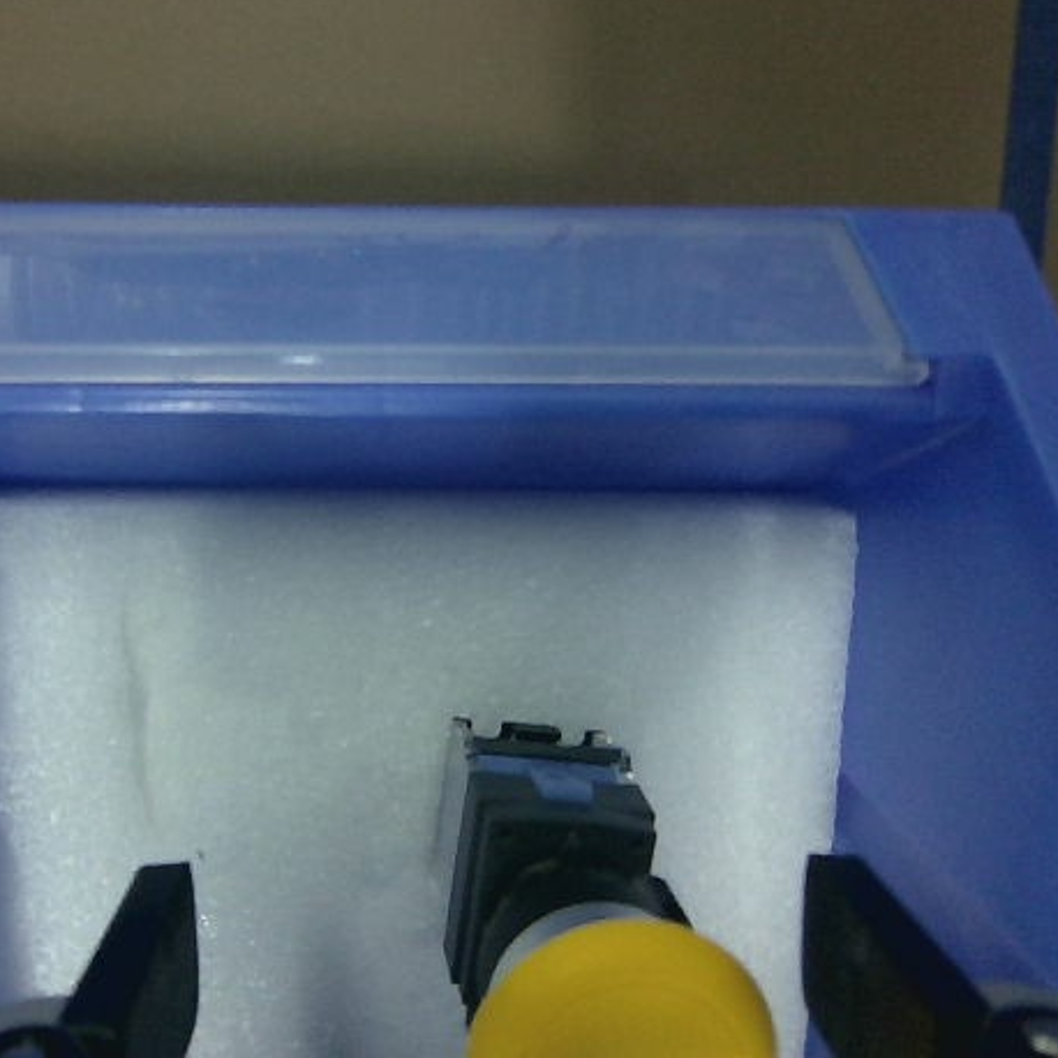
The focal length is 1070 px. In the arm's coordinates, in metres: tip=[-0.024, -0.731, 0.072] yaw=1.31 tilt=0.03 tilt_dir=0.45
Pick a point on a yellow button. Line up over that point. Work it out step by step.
Yellow button: at (620, 987)
Going straight down, the gripper lands at: (491, 891)
Error right in the picture ≈ 0.012 m
Error up in the picture ≈ 0.006 m, after correcting for the viewing angle (in raw pixels, the point is below the landing spot)
Picture right, in the arm's axes = (cos(yaw), sin(yaw)) = (cos(1.31), sin(1.31)) = (0.258, 0.966)
Picture up, in the arm's axes = (-sin(yaw), cos(yaw)) = (-0.966, 0.258)
Move = error right * picture right + error up * picture up = 0.012 * (0.258, 0.966) + 0.006 * (-0.966, 0.258) = (-0.003, 0.013) m
New position = tip + move = (-0.024, -0.731) + (-0.003, 0.013) = (-0.027, -0.718) m
Length of the move = sqrt((-0.003)^2 + 0.013^2) = 0.013 m
Already lined up (within 0.02 m)? 0.013 < 0.02, so yes
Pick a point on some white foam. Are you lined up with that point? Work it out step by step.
White foam: at (220, 682)
Going straight down, the gripper lands at: (491, 891)
Error right in the picture ≈ -0.047 m
Error up in the picture ≈ 0.021 m
Picture right, in the arm's axes = (cos(yaw), sin(yaw)) = (cos(1.31), sin(1.31)) = (0.258, 0.966)
Picture up, in the arm's axes = (-sin(yaw), cos(yaw)) = (-0.966, 0.258)
Move = error right * picture right + error up * picture up = -0.047 * (0.258, 0.966) + 0.021 * (-0.966, 0.258) = (-0.032, -0.040) m
New position = tip + move = (-0.024, -0.731) + (-0.032, -0.040) = (-0.056, -0.771) m
Length of the move = sqrt((-0.032)^2 + (-0.040)^2) = 0.051 m
Lined up (within 0.02 m)? 0.051 >= 0.02, so no
